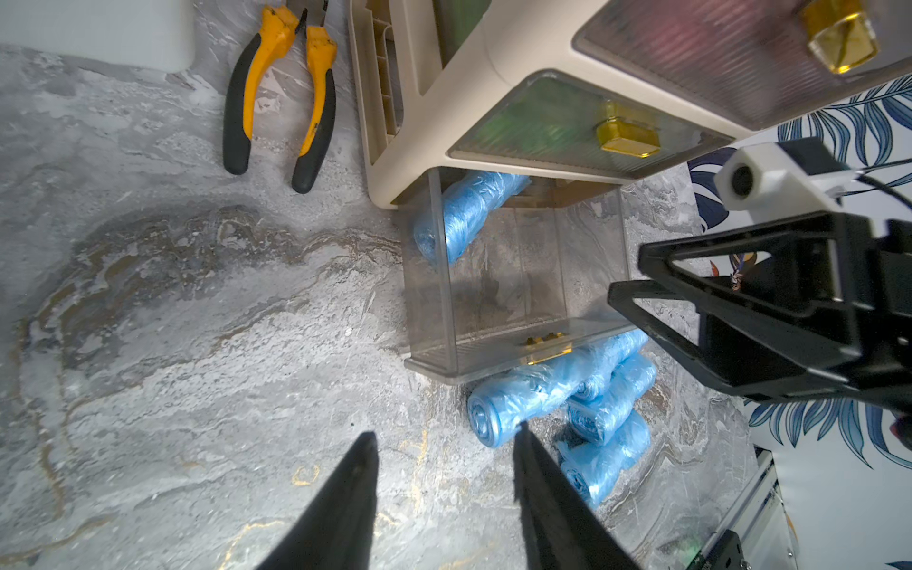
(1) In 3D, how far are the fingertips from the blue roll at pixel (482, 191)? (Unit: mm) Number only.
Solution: 161
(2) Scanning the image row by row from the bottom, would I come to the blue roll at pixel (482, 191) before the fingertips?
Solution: no
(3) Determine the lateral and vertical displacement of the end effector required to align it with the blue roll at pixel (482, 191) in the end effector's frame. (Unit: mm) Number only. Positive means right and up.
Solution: [23, 35]
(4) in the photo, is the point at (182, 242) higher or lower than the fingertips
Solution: higher
